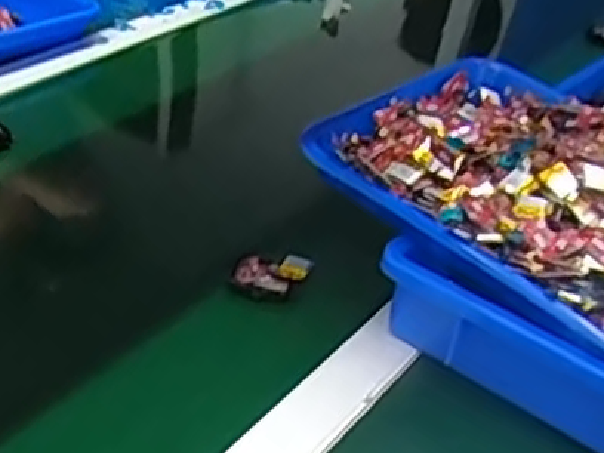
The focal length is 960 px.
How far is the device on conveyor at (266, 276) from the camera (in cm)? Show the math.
Endpoints: (233, 270), (305, 279)
True size ≈ 5.0 cm
Size in the image = sqrt((305 - 233)^2 + (279 - 270)^2) = 73 px
Distance = focal length * true size / size in the image = 960 * 5.0 / 73 = 65.8 cm
